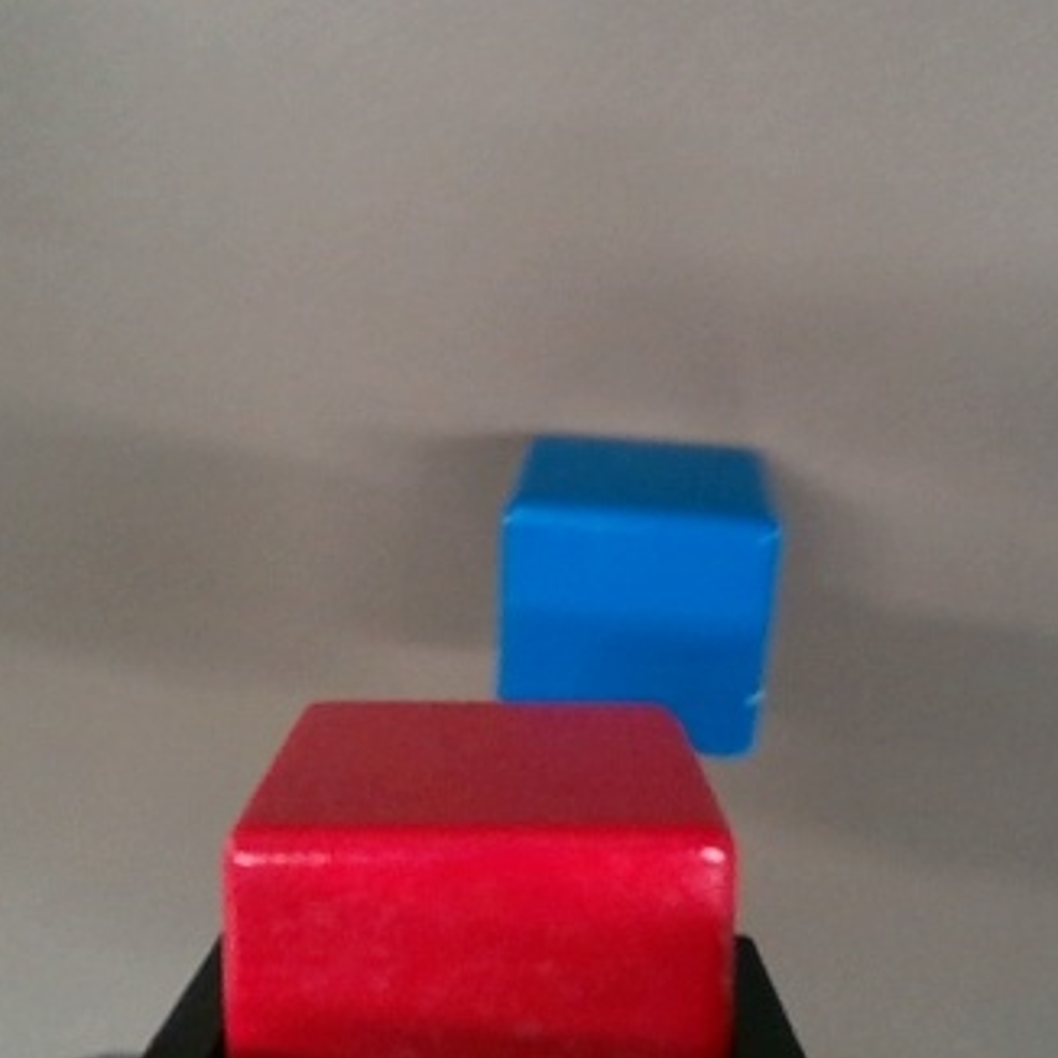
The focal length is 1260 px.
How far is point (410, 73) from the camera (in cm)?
24.2
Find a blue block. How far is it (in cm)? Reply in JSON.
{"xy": [644, 546], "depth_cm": 22.6}
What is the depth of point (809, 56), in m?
0.238
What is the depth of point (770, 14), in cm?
23.5
